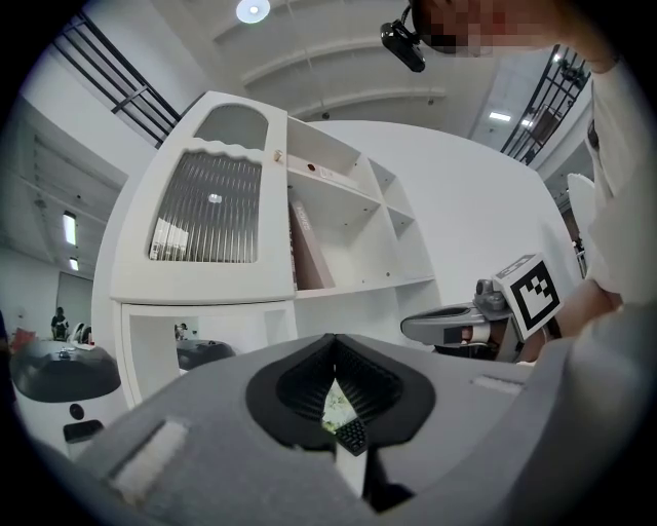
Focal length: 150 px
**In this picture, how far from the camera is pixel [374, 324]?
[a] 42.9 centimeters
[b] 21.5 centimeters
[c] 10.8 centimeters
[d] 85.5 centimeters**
[d] 85.5 centimeters

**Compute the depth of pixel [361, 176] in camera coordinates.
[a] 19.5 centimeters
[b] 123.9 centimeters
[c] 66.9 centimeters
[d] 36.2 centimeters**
[c] 66.9 centimeters

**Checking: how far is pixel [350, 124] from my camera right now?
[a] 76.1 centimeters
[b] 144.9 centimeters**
[b] 144.9 centimeters

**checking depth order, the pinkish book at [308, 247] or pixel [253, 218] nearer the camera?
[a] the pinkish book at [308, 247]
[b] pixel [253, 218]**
[b] pixel [253, 218]

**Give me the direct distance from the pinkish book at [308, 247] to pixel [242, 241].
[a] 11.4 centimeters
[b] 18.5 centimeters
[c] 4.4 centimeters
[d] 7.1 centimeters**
[b] 18.5 centimeters

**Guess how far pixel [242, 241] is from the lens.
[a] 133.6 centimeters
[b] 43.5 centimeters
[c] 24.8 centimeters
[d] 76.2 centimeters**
[c] 24.8 centimeters

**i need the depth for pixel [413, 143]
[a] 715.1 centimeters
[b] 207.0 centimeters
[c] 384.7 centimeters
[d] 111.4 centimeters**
[d] 111.4 centimeters

